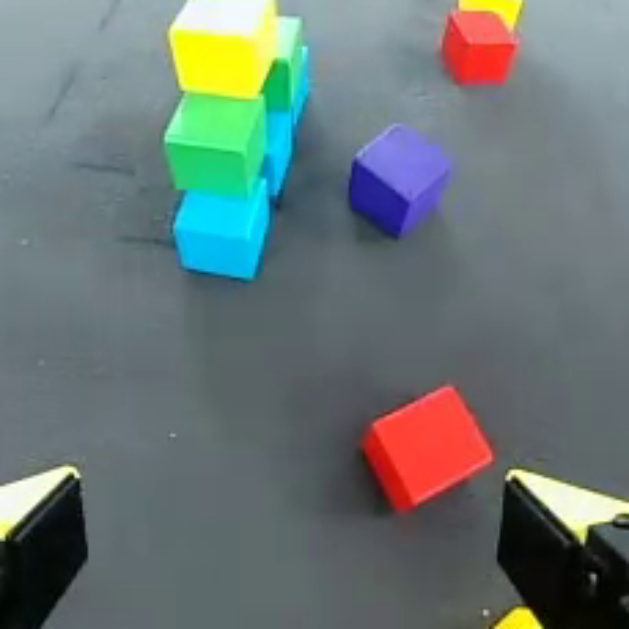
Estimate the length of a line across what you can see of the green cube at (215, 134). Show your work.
Real size ~ 3.6 cm
Edges: (215, 97), (215, 193)
Size in pixels = 193 - 97 = 96 px
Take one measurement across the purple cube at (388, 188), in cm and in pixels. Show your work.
Real size ~ 4.2 cm
Edges: (363, 214), (433, 144)
Size in pixels = sqrt((433 - 363)**2 + (214 - 144)**2) = 99 px
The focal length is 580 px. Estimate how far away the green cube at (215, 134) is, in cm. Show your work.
Depth = focal length * real size / size in pixels = 580 * 3.6 / 96 = 21.8 cm
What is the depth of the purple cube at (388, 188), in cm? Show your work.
Depth = focal length * real size / size in pixels = 580 * 4.2 / 99 = 24.6 cm
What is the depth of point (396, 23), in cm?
32.6
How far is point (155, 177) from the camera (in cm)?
26.4
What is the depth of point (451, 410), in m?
0.180
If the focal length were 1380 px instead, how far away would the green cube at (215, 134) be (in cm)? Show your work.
Depth = focal length * real size / size in pixels = 1380 * 3.6 / 96 = 51.8 cm
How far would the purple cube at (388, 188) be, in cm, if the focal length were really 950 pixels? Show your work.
Depth = focal length * real size / size in pixels = 950 * 4.2 / 99 = 40.3 cm
